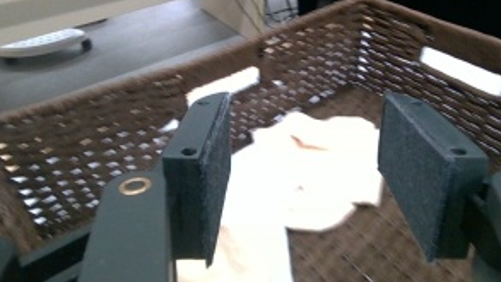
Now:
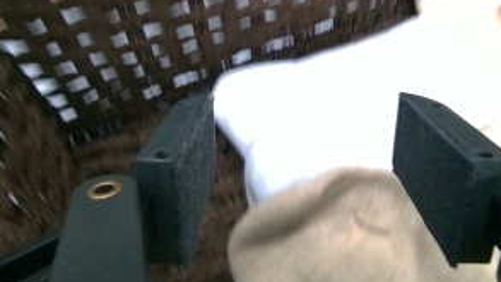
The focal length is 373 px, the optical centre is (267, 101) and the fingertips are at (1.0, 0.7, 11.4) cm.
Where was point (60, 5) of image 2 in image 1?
[47, 156]
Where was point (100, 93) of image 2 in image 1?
[61, 204]
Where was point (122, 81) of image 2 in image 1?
[75, 197]
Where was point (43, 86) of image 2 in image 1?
[29, 202]
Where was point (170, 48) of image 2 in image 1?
[104, 175]
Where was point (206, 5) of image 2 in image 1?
[124, 149]
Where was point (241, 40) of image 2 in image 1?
[145, 167]
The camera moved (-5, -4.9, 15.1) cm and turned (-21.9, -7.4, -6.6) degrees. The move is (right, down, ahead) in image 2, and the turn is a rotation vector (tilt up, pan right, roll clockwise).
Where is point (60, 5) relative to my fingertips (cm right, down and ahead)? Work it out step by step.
In image 1: (47, 156)
Lens distortion: small
Without the rotation = (47, 156) rotated by (21.9, 7.4, 6.6) degrees = (106, -10)
Disparity in x = 106 − 60 = 46 px
Pixels from centre = 106 − 267 = -161 px
Depth = (focal length × move right − pixels from centre × move ahead) / disparity = (373 × (-5) − (-161) × 15.1) / 46 = (-1865 − (-2431.1)) / 46 = 566.1 / 46 = 12.3 cm
Right of the camera = (x − centre x) × depth / focal length = (60 − 267) × 12.3 / 373 = -6.8 cm
Down from the camera = (y − centre y) × depth / focal length = (5 − 101) × 12.3 / 373 = -3.2 cm
Offset = (right, down, depth) − fingertips = (-6.8, -3.2, 12.3) − (1.0, 0.7, 11.4) = (-7.8, -3.9, 0.9) cm
Between the fingers? no
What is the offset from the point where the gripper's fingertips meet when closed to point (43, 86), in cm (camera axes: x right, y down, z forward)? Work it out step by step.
In image 1: (29, 202)
Lens distortion: too large to triangulate
Estimated depth ≈ 15.5 cm
Right of the camera = (x − centre x) × depth / focal length = (43 − 267) × 15.5 / 373 = -9.3 cm
Down from the camera = (y − centre y) × depth / focal length = (86 − 101) × 15.5 / 373 = -0.6 cm
Offset = (right, down, depth) − fingertips = (-9.3, -0.6, 15.5) − (1.0, 0.7, 11.4) = (-10.3, -1.3, 4.1) cm
Between the fingers? no
